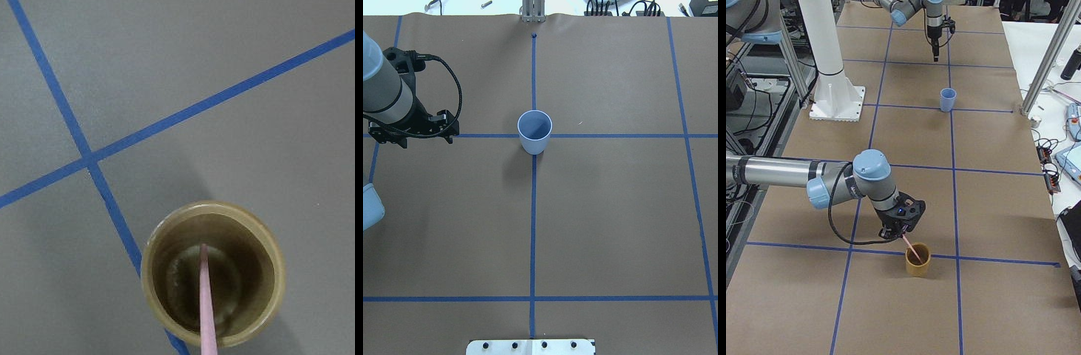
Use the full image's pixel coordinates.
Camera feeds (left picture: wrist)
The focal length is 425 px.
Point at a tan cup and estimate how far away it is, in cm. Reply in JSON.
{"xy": [262, 263], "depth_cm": 27.0}
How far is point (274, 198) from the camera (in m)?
0.376
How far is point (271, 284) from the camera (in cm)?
24.5
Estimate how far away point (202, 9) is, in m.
0.421
